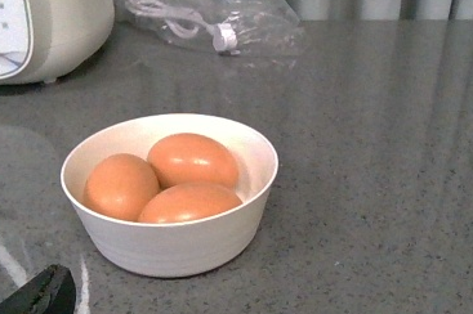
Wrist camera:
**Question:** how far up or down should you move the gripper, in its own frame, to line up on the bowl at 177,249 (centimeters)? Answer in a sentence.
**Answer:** The up/down offset of the bowl at 177,249 from the tool axis, in the gripper's frame, is 9.2 centimeters down.

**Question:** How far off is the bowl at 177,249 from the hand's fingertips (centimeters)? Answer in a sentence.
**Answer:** Measured at the fingertips, my distance to the bowl at 177,249 is 15.7 centimeters.

